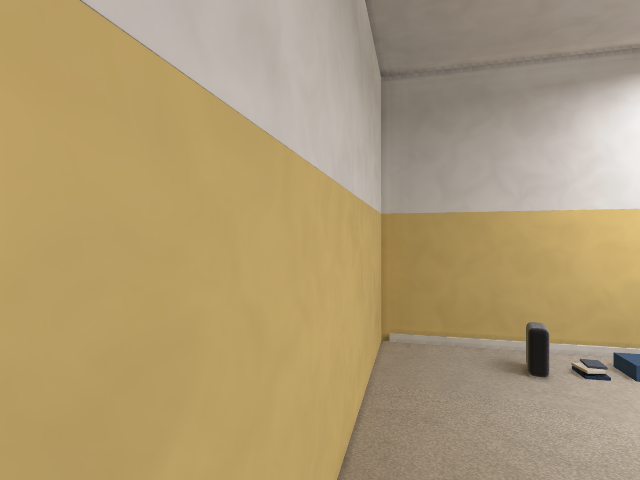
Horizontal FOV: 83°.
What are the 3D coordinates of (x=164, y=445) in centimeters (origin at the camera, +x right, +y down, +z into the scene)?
(-25.1, 33.2, 58.8)

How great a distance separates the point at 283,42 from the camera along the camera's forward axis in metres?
1.127

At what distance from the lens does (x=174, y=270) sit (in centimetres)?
61.3

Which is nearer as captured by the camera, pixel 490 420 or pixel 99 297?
pixel 99 297

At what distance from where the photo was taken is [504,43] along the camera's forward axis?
3.688 m

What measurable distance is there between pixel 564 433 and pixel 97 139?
2.969 meters

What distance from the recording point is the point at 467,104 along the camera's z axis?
4195 millimetres

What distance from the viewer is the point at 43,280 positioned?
0.397m

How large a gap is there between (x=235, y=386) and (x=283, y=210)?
52.5 cm

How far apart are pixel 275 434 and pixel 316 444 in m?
0.535

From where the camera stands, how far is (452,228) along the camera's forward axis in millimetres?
4246

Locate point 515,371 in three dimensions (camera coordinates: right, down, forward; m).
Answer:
(1.834, 1.233, 3.418)

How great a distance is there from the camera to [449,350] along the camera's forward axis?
4.057m

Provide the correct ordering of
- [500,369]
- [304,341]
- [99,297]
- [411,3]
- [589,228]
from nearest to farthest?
[99,297]
[304,341]
[411,3]
[500,369]
[589,228]

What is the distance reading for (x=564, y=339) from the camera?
13.013ft

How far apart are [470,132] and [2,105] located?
14.699 feet

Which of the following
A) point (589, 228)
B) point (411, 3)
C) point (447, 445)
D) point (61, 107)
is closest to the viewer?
point (61, 107)

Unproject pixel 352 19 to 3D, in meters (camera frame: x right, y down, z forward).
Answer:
(0.213, -1.448, 2.393)

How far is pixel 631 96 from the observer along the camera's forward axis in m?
3.796

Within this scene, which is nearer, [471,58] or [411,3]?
[411,3]

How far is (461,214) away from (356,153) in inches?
86.18

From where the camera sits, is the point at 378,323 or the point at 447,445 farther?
the point at 378,323

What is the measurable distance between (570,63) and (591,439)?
3701mm
